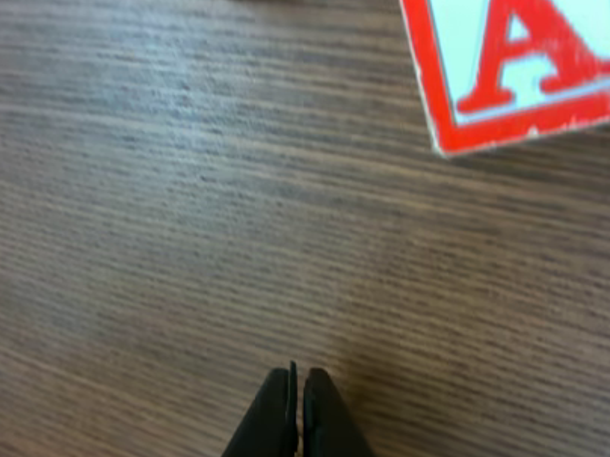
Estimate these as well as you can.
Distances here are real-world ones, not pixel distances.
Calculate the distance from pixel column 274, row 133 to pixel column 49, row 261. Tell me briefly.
Roughly 0.072 meters in a straight line.

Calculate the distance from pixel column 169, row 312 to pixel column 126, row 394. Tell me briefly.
Roughly 0.028 meters in a straight line.

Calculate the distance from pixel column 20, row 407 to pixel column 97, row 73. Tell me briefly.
Roughly 0.098 meters in a straight line.

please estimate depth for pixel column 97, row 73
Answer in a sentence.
Its depth is about 0.117 meters.

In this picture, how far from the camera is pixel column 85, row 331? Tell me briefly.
0.130 meters.

